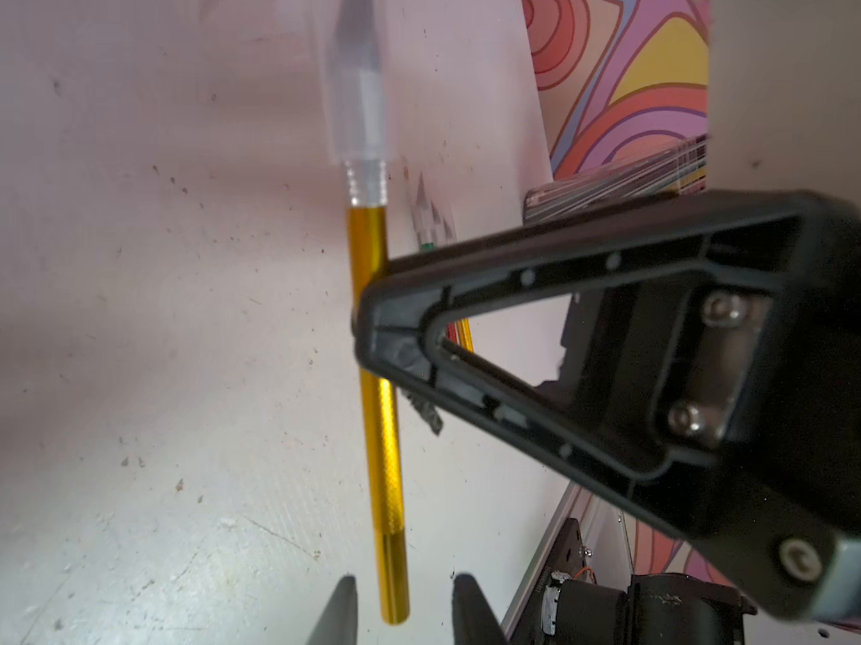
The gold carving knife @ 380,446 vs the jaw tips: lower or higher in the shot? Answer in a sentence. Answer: In the shot, the gold carving knife @ 380,446 appears higher than the jaw tips.
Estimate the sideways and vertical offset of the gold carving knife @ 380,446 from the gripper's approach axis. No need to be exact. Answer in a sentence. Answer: The sideways and vertical offset from the gripper's axis to the gold carving knife @ 380,446 is 1 cm to the left and 3 cm up.
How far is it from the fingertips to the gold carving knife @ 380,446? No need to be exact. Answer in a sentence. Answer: The separation between the fingertips and the gold carving knife @ 380,446 measures 3 cm.
